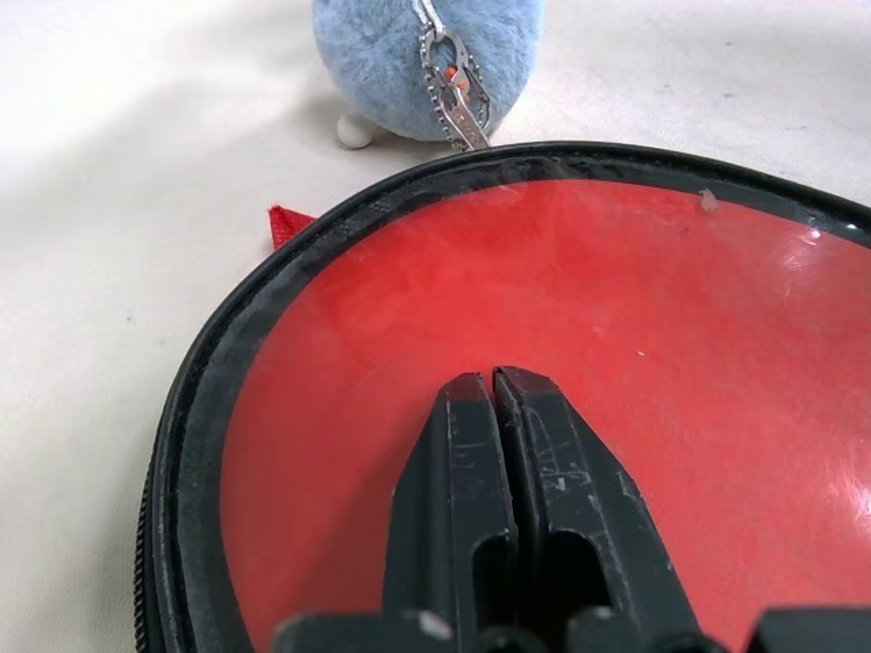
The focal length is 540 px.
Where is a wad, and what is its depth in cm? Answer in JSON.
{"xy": [410, 55], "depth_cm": 15.5}
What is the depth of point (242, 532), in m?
0.09
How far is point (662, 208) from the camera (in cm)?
13.9
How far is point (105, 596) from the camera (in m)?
0.10
